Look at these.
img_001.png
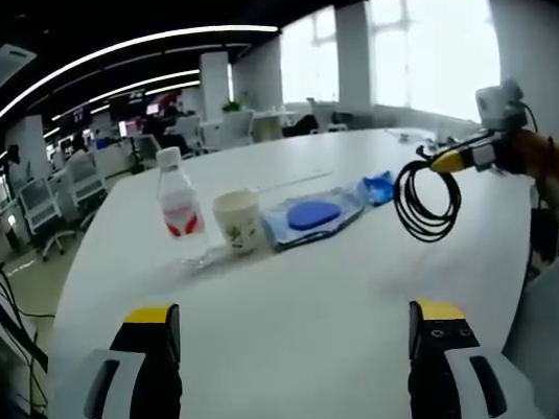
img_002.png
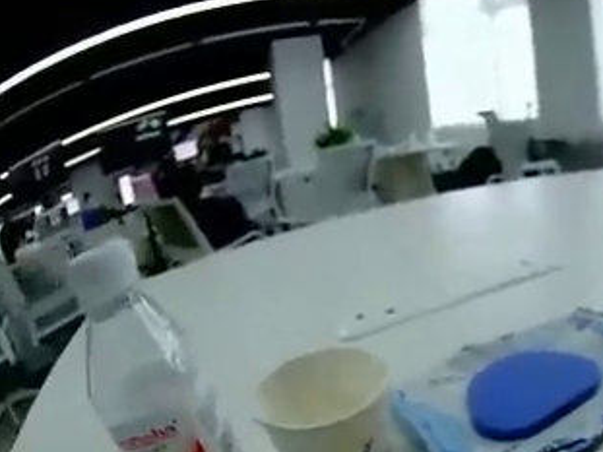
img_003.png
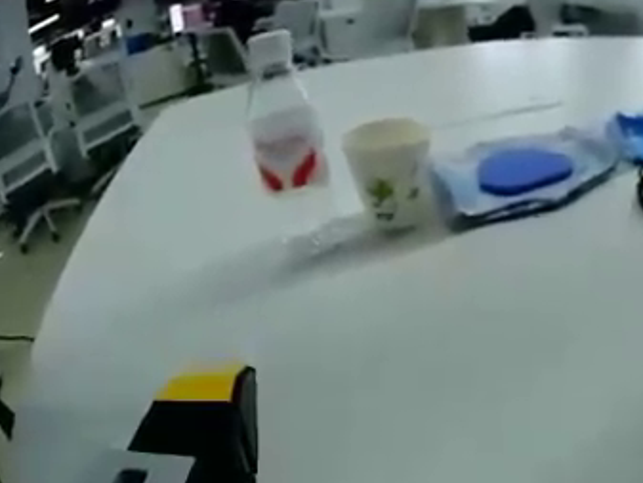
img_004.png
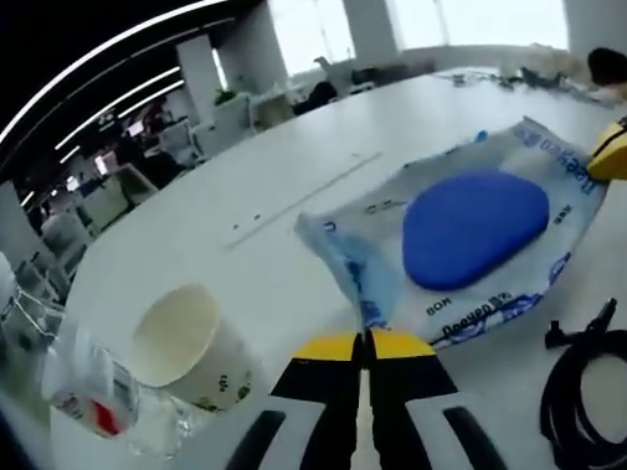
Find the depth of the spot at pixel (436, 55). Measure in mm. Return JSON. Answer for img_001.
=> {"answer_mm": 1504}
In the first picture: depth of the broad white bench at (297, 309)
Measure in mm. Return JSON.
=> {"answer_mm": 239}
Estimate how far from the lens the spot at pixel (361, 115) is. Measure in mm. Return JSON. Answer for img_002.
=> {"answer_mm": 5866}
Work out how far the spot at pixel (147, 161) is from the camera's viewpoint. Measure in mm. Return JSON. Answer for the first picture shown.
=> {"answer_mm": 1984}
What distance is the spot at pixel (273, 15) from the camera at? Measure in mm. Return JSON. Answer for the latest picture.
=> {"answer_mm": 3159}
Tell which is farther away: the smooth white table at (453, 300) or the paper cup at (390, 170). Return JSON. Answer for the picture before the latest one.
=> {"answer": "paper cup"}
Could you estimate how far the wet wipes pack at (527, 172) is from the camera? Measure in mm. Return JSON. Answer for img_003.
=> {"answer_mm": 355}
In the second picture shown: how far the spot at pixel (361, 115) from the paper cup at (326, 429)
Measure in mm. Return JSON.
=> {"answer_mm": 6005}
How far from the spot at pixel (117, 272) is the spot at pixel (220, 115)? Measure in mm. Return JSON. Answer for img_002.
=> {"answer_mm": 6225}
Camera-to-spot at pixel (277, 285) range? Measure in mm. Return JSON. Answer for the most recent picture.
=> {"answer_mm": 244}
